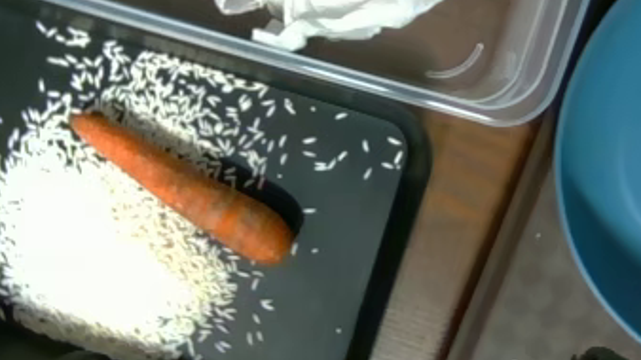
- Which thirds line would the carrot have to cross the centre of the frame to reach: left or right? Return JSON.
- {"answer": "right"}
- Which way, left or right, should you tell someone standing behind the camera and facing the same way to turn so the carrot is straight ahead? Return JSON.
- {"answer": "left"}
